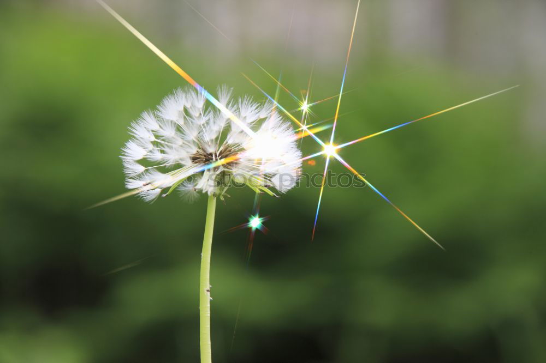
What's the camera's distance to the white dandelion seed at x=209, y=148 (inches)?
~7.1 in.
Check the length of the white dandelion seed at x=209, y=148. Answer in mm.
~44 mm.
